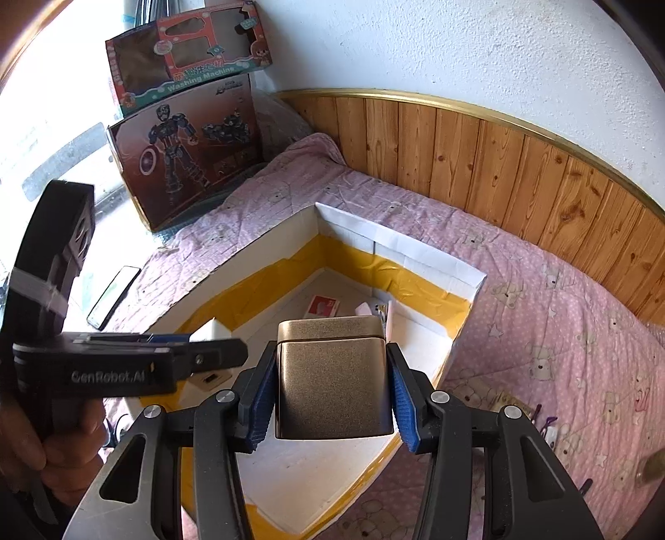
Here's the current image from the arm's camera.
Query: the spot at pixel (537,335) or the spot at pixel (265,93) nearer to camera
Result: The spot at pixel (537,335)
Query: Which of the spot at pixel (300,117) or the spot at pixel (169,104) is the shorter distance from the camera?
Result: The spot at pixel (169,104)
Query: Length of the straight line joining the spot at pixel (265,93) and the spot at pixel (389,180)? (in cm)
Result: 48.0 centimeters
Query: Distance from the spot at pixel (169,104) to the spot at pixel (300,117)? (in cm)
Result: 37.8 centimeters
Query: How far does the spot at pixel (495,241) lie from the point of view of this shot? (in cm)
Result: 41.3 centimeters
